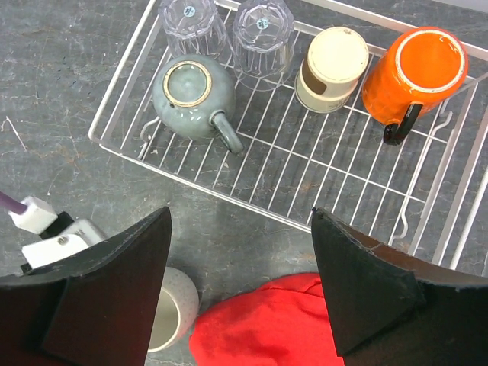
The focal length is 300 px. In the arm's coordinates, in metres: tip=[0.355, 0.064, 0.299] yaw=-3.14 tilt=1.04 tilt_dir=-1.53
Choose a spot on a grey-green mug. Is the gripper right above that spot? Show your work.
Grey-green mug: pixel (194, 93)
Where the gripper would land: (253, 225)
Offset right in the image ≈ -0.061 m
Offset up in the image ≈ 0.139 m
Image right, in the arm's axes = (cos(yaw), sin(yaw)) = (cos(-3.14), sin(-3.14)) = (-1.000, -0.002)
Image up, in the arm's axes = (-sin(yaw), cos(yaw)) = (0.002, -1.000)
Move = offset right × image right + offset up × image up = -0.061 × (-1.000, -0.002) + 0.139 × (0.002, -1.000) = (0.061, -0.139) m
New position = tip + move = (0.355, 0.064) + (0.061, -0.139) = (0.416, -0.075) m
Length of the move = √(0.061² + (-0.139)²) = 0.152 m
Lined up (within 0.02 m)? 0.152 ≥ 0.02, so no
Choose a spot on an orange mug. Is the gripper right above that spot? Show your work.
Orange mug: pixel (421, 72)
Where the gripper would land: (253, 225)
Offset right in the image ≈ 0.178 m
Offset up in the image ≈ 0.156 m
Image right, in the arm's axes = (cos(yaw), sin(yaw)) = (cos(-3.14), sin(-3.14)) = (-1.000, -0.002)
Image up, in the arm's axes = (-sin(yaw), cos(yaw)) = (0.002, -1.000)
Move = offset right × image right + offset up × image up = 0.178 × (-1.000, -0.002) + 0.156 × (0.002, -1.000) = (-0.178, -0.156) m
New position = tip + move = (0.355, 0.064) + (-0.178, -0.156) = (0.177, -0.092) m
Length of the move = √((-0.178)² + (-0.156)²) = 0.237 m
Lined up (within 0.02 m)? 0.237 ≥ 0.02, so no
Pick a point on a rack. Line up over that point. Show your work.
Rack: pixel (306, 159)
Where the gripper would land: (253, 225)
Offset right in the image ≈ 0.078 m
Offset up in the image ≈ 0.096 m
Image right, in the arm's axes = (cos(yaw), sin(yaw)) = (cos(-3.14), sin(-3.14)) = (-1.000, -0.002)
Image up, in the arm's axes = (-sin(yaw), cos(yaw)) = (0.002, -1.000)
Move = offset right × image right + offset up × image up = 0.078 × (-1.000, -0.002) + 0.096 × (0.002, -1.000) = (-0.078, -0.096) m
New position = tip + move = (0.355, 0.064) + (-0.078, -0.096) = (0.277, -0.032) m
Length of the move = √((-0.078)² + (-0.096)²) = 0.124 m
Lined up already (within 0.02 m)? 0.124 ≥ 0.02, so no
